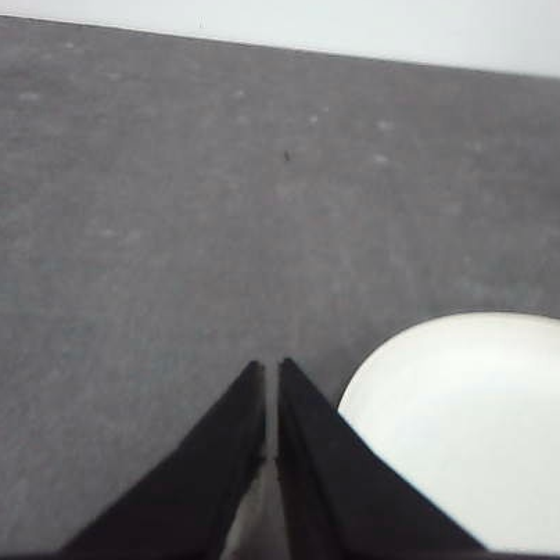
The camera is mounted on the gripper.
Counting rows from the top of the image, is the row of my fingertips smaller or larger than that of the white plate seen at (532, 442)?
Smaller.
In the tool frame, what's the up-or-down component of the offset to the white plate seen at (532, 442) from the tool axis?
Down by 11.2 cm.
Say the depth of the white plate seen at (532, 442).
27.4 cm.
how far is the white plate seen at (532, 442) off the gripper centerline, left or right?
Right by 11.2 cm.
